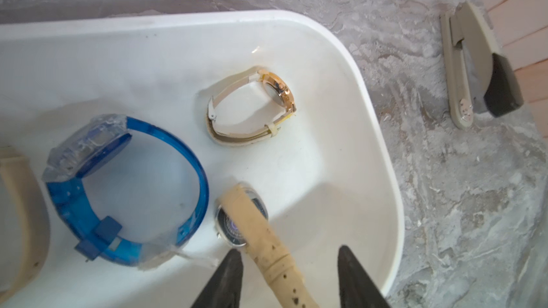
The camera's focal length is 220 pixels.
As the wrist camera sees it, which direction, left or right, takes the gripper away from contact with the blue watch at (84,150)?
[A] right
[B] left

[A] right

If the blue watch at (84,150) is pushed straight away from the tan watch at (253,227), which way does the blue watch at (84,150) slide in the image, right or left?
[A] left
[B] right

[A] left

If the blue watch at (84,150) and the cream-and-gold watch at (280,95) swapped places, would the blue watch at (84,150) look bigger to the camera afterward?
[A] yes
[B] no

[B] no

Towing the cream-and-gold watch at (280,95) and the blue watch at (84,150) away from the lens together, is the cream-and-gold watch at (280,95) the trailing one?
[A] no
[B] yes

[A] no

